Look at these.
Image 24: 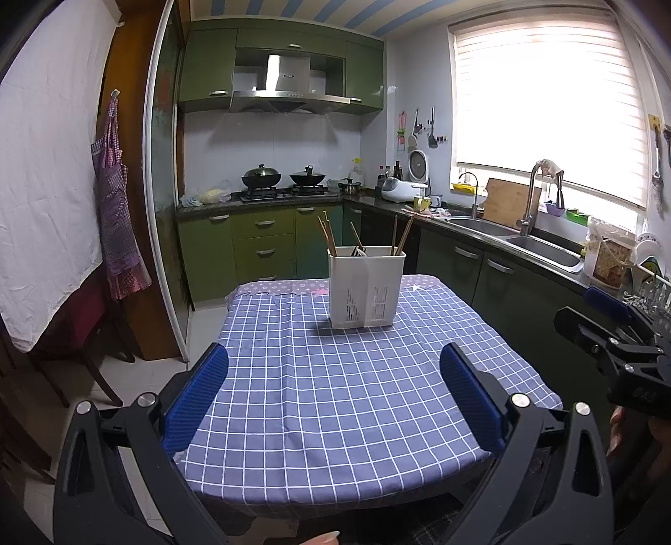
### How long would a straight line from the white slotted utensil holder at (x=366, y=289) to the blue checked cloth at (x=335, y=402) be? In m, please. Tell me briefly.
~0.222 m

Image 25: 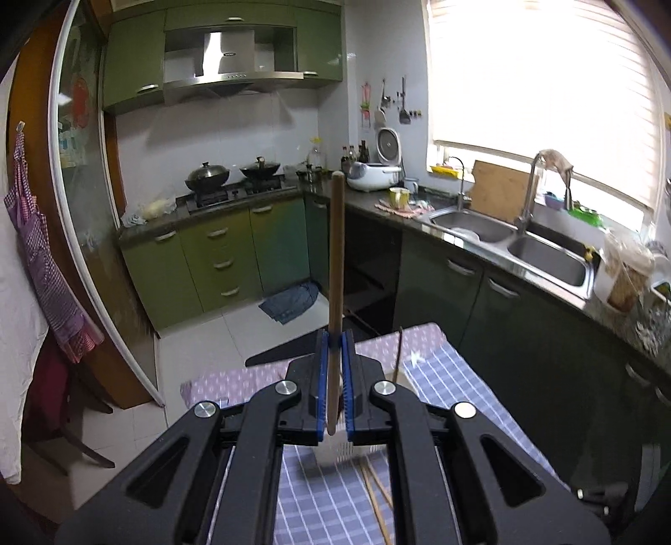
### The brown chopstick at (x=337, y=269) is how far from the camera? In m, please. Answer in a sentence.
The depth is 0.117 m.

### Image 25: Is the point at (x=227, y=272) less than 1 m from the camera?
no

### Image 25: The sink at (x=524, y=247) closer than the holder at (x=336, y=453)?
no

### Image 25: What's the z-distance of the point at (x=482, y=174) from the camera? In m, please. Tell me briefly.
Looks like 1.140 m.

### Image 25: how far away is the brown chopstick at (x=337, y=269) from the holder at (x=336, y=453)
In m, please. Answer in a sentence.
The distance is about 0.320 m.

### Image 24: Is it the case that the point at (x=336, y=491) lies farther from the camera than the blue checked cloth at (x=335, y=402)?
no

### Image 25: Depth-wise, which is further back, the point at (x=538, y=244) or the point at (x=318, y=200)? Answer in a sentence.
The point at (x=318, y=200) is farther.

